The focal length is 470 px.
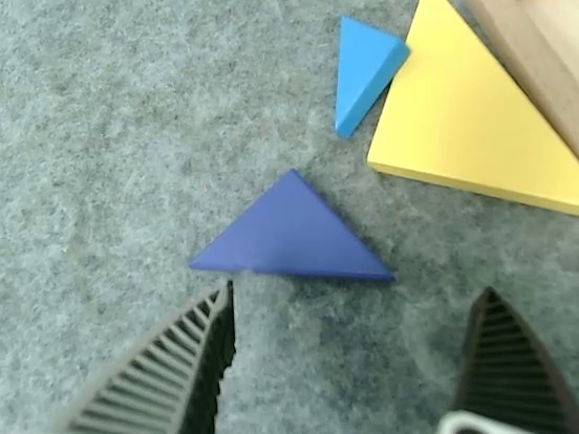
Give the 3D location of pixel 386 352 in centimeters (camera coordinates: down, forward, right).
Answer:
(4.0, 14.1, 2.9)

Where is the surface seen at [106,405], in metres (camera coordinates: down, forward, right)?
(0.034, 0.086, -0.033)

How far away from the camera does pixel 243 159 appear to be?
0.173m

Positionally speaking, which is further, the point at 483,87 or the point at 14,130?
the point at 14,130

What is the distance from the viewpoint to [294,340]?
0.491 feet

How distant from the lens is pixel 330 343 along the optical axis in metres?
0.146

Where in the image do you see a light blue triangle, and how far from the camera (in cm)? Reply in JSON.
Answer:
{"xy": [364, 68], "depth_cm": 15.9}

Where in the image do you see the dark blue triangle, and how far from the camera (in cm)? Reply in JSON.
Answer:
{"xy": [292, 239], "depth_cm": 14.8}

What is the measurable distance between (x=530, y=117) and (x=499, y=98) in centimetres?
1.1

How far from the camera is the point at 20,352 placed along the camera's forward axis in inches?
7.15

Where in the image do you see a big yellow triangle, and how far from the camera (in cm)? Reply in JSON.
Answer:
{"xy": [473, 140], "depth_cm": 14.4}

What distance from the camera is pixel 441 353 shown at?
137 mm

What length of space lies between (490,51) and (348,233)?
0.080 meters

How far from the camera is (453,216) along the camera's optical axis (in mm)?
146

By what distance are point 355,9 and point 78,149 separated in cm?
12.5

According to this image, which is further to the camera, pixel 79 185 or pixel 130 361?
pixel 79 185

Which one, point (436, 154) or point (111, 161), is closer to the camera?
point (436, 154)

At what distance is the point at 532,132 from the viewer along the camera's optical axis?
0.458 ft

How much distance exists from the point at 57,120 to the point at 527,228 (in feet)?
0.626

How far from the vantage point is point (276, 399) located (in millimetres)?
147
